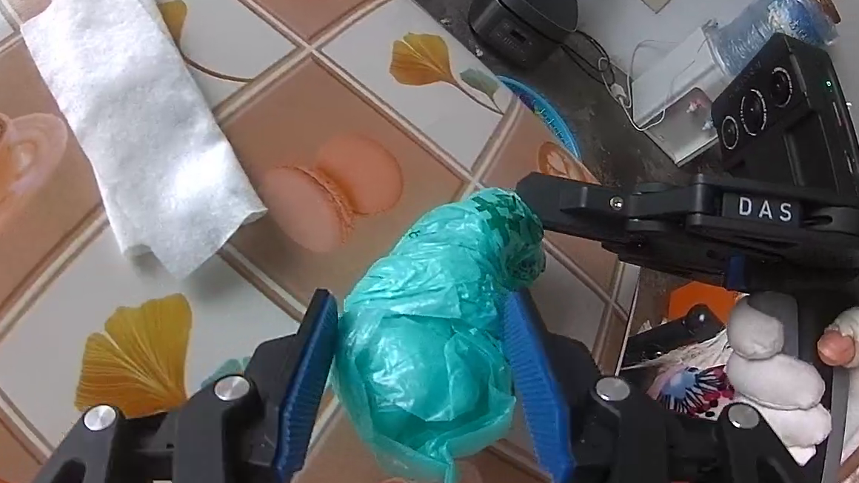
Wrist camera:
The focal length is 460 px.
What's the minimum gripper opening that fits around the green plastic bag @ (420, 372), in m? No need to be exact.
0.04 m, roughly.
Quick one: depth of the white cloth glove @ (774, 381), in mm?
I'd estimate 130 mm.
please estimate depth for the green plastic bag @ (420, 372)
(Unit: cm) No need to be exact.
I'd estimate 10 cm.
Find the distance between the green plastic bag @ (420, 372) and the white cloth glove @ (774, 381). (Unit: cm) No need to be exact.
Just about 15 cm.
